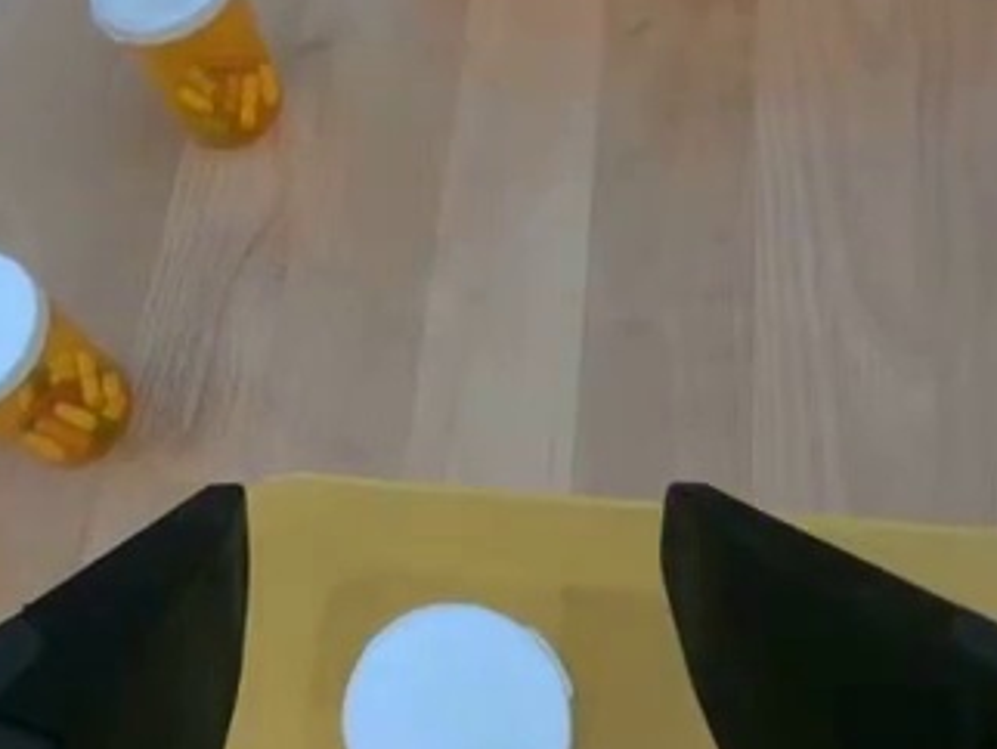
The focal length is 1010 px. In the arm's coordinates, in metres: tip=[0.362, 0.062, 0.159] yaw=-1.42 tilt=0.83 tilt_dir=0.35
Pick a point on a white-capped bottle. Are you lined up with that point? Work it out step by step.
White-capped bottle: pixel (459, 716)
Where the gripper would land if it went straight down: (528, 673)
Gap right in the image: about -0.013 m
Gap up in the image: about -0.008 m
Image right, in the arm's axes = (cos(yaw), sin(yaw)) = (cos(-1.42), sin(-1.42)) = (0.150, -0.989)
Image up, in the arm's axes = (-sin(yaw), cos(yaw)) = (0.989, 0.150)
Move = gap right * image right + gap up * image up = -0.013 * (0.150, -0.989) + (-0.008) * (0.989, 0.150) = (-0.010, 0.012) m
New position = tip + move = (0.362, 0.062) + (-0.010, 0.012) = (0.352, 0.074) m
Length of the move = sqrt((-0.010)^2 + 0.012^2) = 0.016 m
Lined up (within 0.02 m)? 0.016 < 0.02, so yes
